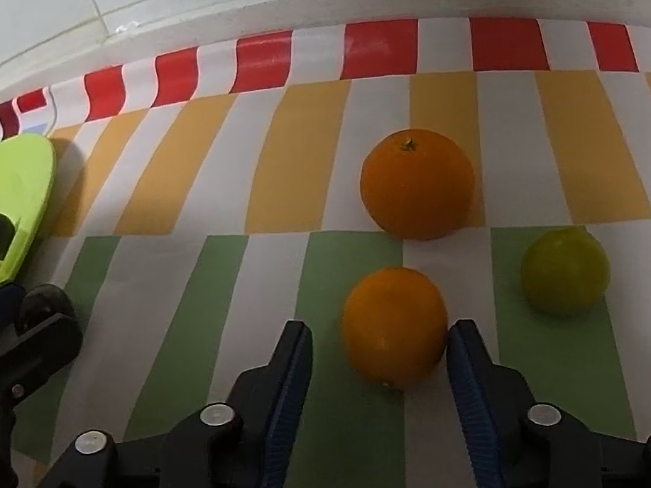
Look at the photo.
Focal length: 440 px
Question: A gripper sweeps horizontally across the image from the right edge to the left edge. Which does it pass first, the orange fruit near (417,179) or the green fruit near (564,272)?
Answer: The green fruit.

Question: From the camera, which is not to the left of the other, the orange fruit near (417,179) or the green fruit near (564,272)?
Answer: The green fruit.

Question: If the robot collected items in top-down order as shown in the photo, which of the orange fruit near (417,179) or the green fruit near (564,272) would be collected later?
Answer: The green fruit.

